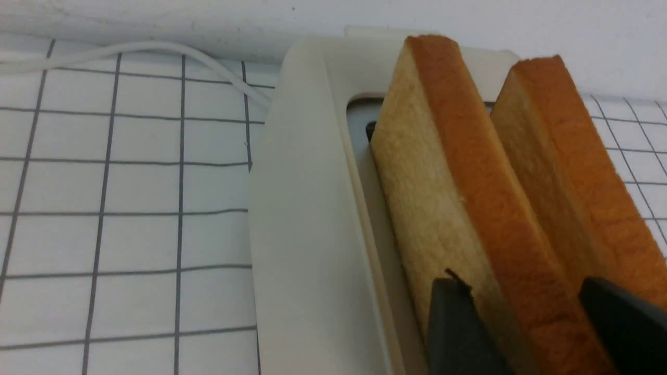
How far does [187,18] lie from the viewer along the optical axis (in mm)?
380

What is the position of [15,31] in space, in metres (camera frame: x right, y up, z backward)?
(-0.245, 0.120, -0.367)

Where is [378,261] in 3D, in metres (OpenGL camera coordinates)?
(0.015, -0.025, -0.157)

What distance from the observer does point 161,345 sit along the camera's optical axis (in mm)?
279

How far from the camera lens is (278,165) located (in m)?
0.247

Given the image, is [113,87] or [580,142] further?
[113,87]

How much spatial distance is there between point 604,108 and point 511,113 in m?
0.450

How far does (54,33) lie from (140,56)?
65 mm

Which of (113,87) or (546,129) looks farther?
(113,87)

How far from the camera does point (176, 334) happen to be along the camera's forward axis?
0.934 feet

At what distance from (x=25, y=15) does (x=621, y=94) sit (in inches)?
22.85

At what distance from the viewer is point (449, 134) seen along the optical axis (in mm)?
135

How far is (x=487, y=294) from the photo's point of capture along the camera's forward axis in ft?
0.377

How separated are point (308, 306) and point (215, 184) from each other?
172mm

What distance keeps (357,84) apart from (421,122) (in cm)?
6.9

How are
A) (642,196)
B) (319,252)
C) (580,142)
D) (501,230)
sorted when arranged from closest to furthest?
(501,230)
(580,142)
(319,252)
(642,196)

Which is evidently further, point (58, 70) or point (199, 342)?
point (58, 70)

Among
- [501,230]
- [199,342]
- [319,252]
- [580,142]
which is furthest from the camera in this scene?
[199,342]

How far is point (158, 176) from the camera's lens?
0.336 m

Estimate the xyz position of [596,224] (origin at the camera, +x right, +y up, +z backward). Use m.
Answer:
(0.074, -0.010, -0.133)

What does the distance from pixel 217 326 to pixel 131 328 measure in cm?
4.9

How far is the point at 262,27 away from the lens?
39.6 centimetres

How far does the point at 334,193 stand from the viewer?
177 millimetres
